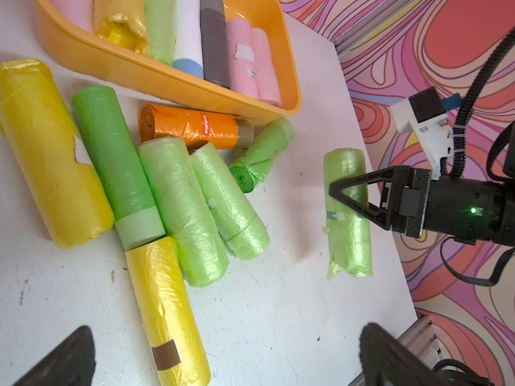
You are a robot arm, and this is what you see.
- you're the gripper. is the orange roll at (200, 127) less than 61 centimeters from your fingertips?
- yes
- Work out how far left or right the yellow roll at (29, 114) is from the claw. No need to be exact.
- left by 15 centimeters
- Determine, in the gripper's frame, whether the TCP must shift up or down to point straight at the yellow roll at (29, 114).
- up
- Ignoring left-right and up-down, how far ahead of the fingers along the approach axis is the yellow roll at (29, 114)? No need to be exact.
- 15 centimeters
